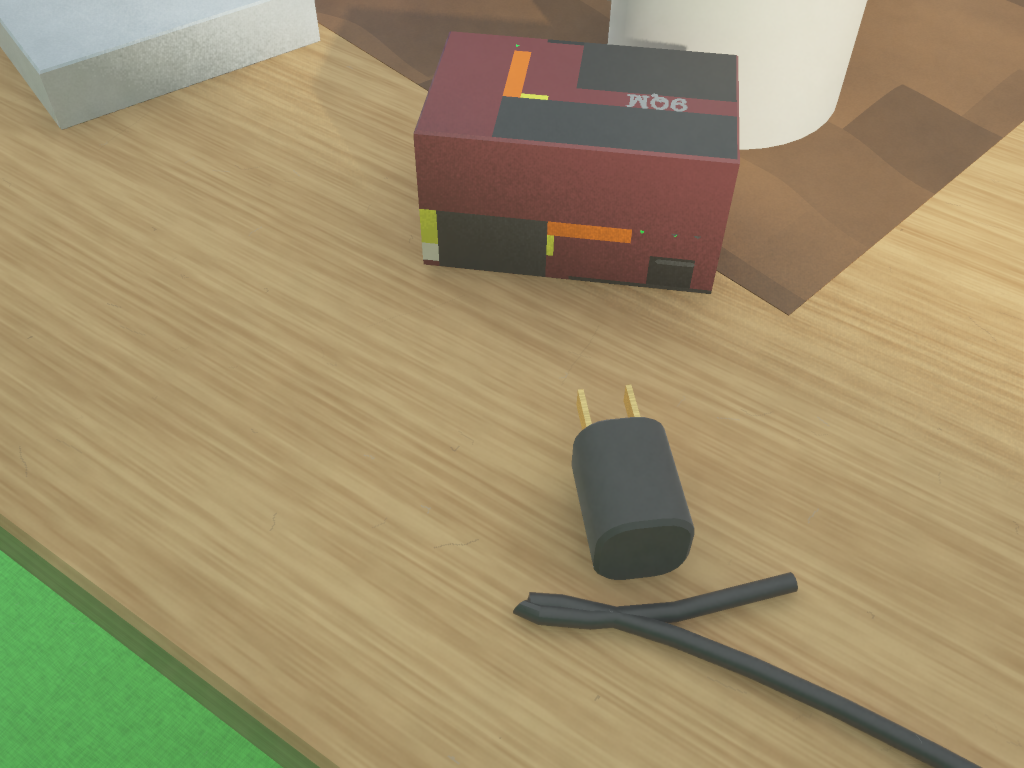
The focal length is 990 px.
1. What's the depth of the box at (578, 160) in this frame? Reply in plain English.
Roughly 10.7 inches from the viewpoint.
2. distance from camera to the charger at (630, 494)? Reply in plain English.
Looks like 8.9 inches.
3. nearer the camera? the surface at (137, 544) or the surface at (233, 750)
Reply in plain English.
The surface at (137, 544) is the nearer one.
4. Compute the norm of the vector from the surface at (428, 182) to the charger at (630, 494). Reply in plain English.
roughly 4.5 inches
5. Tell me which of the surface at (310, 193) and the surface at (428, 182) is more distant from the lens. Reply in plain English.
It's the surface at (310, 193).
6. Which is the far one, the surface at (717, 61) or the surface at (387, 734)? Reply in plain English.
Looks like the surface at (717, 61).
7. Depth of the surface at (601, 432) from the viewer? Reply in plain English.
Depth: 9.3 inches.
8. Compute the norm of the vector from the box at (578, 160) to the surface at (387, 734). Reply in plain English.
approx 6.1 inches
